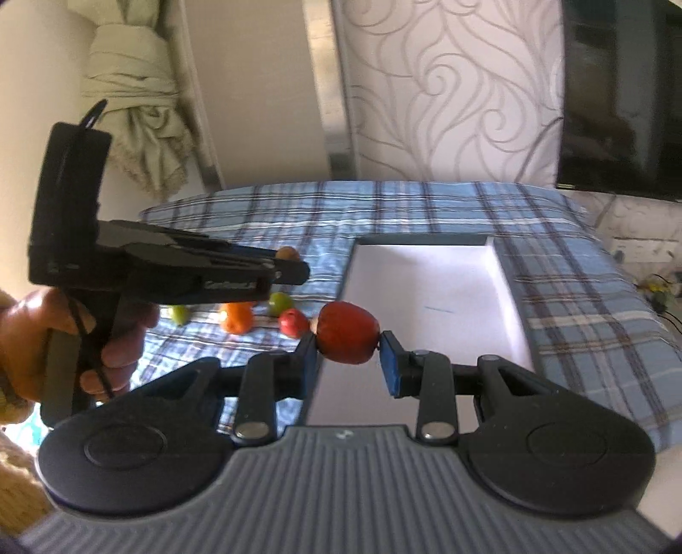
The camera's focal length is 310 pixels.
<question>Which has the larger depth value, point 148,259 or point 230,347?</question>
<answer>Point 230,347.</answer>
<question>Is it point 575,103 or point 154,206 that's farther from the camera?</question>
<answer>Point 154,206.</answer>
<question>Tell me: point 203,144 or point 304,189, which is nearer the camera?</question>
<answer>Point 304,189.</answer>
